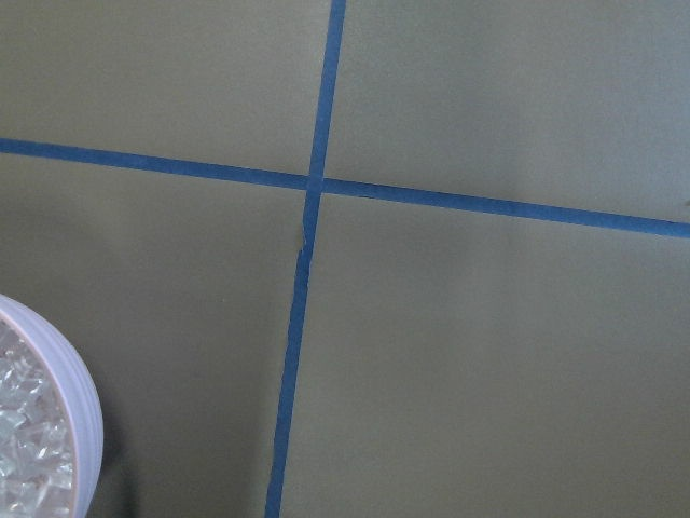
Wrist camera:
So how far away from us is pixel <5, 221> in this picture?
34.0 cm or so.
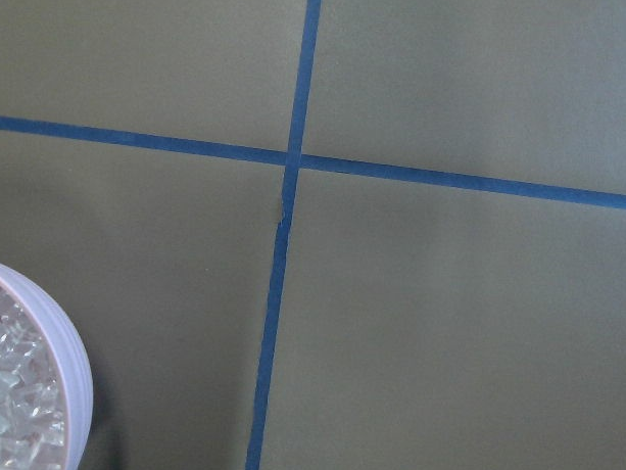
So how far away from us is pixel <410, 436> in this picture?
33.9 cm or so.
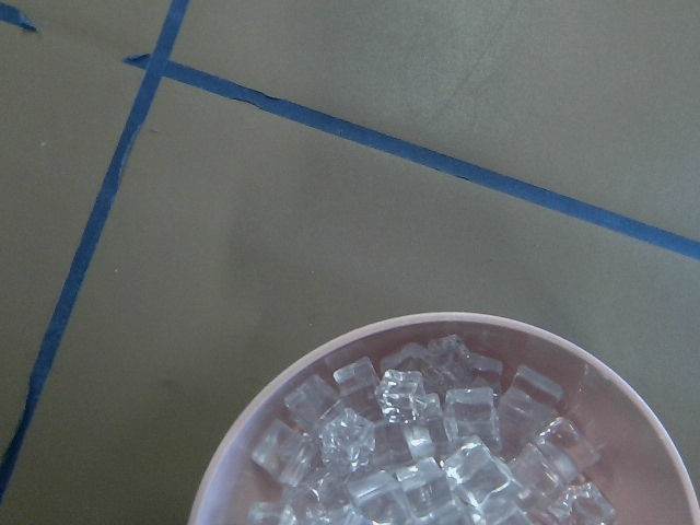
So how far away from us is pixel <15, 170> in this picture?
29.3 cm or so.
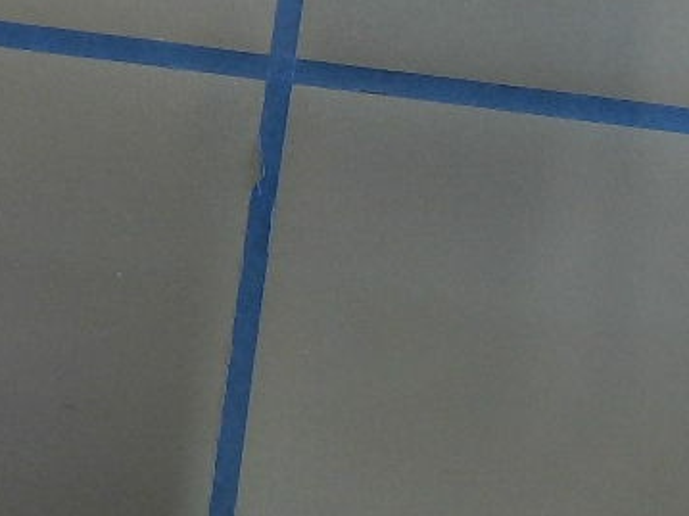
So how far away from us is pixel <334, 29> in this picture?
34.1 cm or so.
